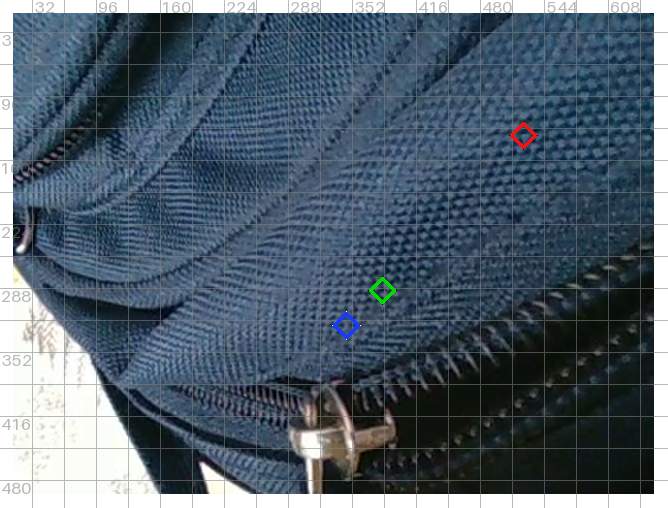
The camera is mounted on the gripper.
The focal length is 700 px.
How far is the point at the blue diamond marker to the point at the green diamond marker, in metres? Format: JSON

{"estimate_m": 0.006}

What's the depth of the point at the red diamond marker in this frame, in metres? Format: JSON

{"estimate_m": 0.059}

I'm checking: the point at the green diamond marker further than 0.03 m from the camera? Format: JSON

{"estimate": true}

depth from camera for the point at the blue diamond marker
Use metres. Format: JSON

{"estimate_m": 0.071}

